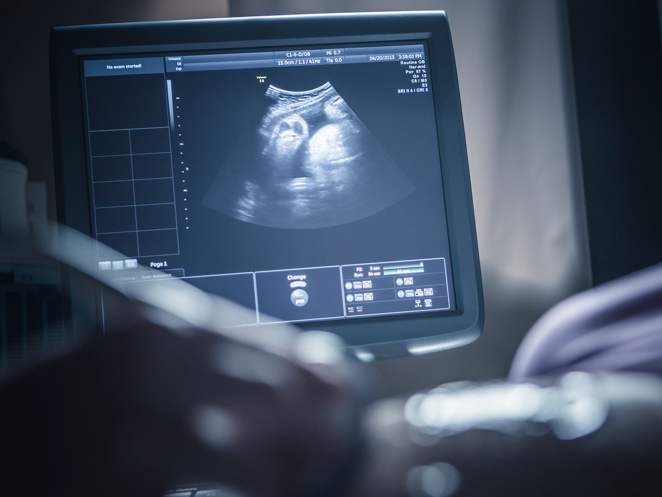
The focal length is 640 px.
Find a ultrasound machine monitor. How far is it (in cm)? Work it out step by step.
Pixel: (277, 169)
Edges: (55, 90), (473, 237)
Apparent size = √((473 - 55)² + (237 - 90)²) = 443 px
Actual size ≈ 43.0 cm
Depth = focal length · actual size / apparent size = 640 · 43.0 / 443 = 62.1 cm
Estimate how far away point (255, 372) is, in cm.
25.1
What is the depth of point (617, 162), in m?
0.901
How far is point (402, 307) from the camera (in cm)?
61.6
